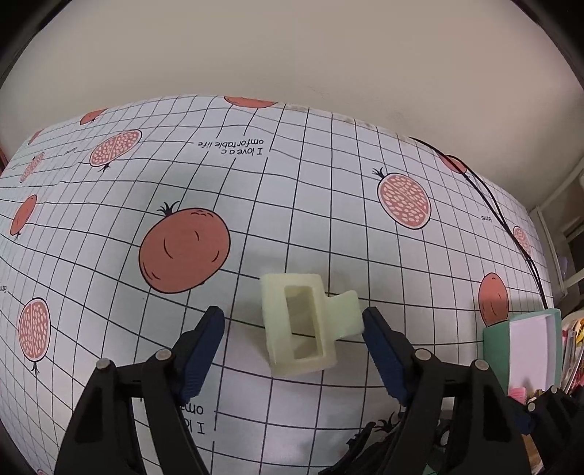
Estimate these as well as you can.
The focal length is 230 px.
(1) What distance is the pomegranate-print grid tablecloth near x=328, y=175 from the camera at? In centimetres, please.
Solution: 18.3 centimetres.
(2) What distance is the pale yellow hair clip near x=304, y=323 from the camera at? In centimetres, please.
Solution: 12.5 centimetres.
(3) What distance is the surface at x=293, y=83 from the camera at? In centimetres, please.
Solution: 23.6 centimetres.
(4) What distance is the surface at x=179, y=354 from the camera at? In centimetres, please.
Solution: 7.1 centimetres.
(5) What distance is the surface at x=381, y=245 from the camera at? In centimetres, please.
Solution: 15.9 centimetres.
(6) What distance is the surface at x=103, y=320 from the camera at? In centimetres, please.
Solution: 10.6 centimetres.
